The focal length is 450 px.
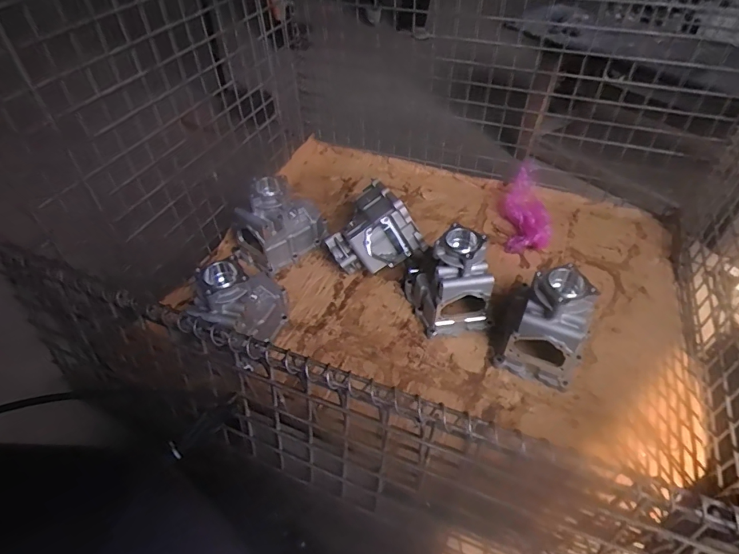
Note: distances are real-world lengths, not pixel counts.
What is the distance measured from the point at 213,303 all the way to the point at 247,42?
0.686 meters

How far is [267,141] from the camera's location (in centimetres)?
132.4

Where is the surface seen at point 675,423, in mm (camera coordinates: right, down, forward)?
(570, 273, 837)

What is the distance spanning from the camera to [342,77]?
1361 mm

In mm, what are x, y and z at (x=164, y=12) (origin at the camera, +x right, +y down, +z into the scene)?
(-403, -520, 882)

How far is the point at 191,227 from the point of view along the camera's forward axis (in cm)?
108.0

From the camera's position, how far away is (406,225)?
1044 millimetres

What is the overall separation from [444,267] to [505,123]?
0.550 metres

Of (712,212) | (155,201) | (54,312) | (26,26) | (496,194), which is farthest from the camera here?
(496,194)

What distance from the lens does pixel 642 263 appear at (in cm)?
114.9

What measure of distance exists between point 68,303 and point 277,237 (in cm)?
50.2

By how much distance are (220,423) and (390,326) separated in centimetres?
46.1

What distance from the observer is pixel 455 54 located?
46.15 inches

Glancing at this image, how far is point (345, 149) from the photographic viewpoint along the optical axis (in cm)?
154.7

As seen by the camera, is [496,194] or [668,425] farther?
[496,194]

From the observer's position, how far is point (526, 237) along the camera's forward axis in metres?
1.182

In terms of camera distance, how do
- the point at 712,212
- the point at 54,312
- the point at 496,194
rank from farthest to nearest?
1. the point at 496,194
2. the point at 712,212
3. the point at 54,312

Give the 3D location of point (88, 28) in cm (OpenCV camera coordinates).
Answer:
(-45.6, -40.3, 72.8)

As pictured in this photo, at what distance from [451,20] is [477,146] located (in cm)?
34.9

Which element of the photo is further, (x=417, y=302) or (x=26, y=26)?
(x=417, y=302)

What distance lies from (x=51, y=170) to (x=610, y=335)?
1.141 m

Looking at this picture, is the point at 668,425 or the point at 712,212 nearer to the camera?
the point at 668,425

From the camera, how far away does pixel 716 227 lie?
1.021m
